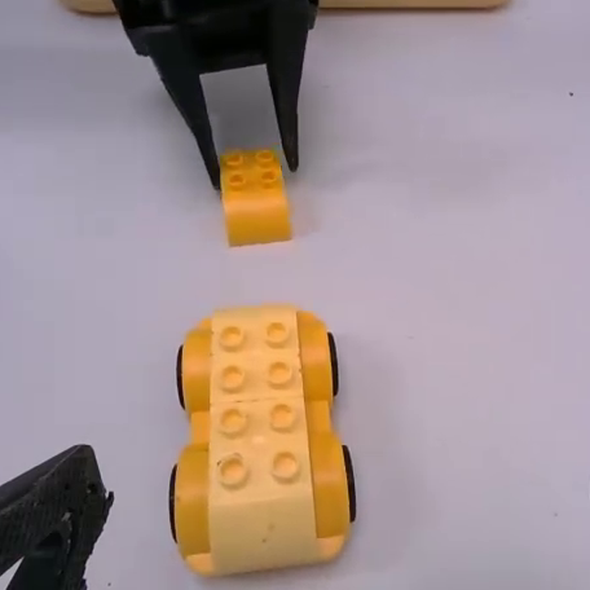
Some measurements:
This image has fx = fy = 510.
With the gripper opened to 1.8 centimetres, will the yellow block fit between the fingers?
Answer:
No
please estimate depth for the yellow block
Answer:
That's 24.9 centimetres.
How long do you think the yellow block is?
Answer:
Looks like 5.2 centimetres.
